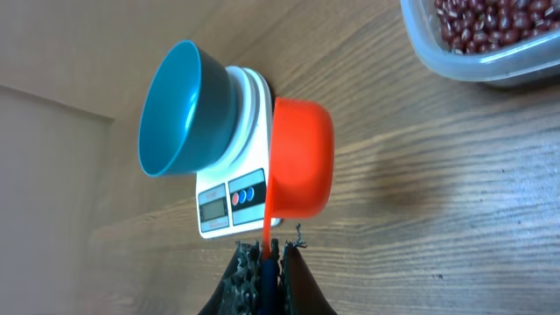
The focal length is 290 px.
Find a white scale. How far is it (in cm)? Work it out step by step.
Pixel: (232, 180)
Edges: (227, 235), (242, 68)
Size in the image = √((242 - 227)² + (235 - 68)²) = 168 px
Real size ≈ 20.5 cm
Distance from the camera = focal length · real size / size in the image = 290 · 20.5 / 168 = 35.4 cm
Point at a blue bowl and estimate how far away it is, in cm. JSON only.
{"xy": [171, 138], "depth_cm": 40.7}
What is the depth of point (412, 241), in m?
0.206
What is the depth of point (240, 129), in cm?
32.6
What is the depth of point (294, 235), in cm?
28.7
